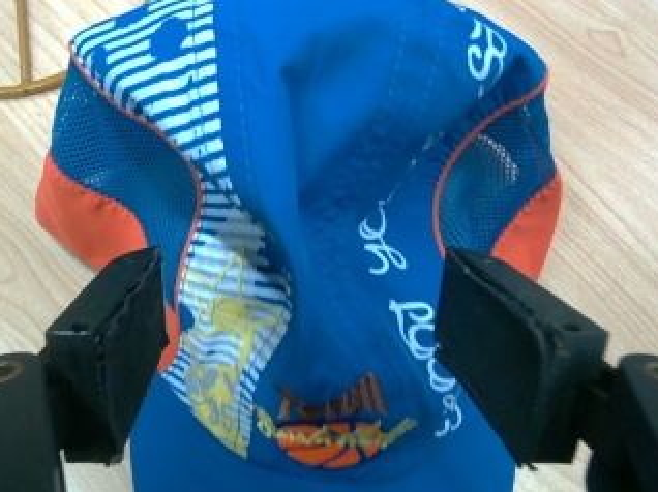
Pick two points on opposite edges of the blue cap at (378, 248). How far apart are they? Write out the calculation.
Physical size ≈ 18.8 cm
Opposite edges: (71, 248), (547, 248)
Apparent size = 547 − 71 = 476 px
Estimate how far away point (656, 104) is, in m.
0.211
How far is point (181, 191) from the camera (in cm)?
14.1
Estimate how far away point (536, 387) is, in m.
0.067
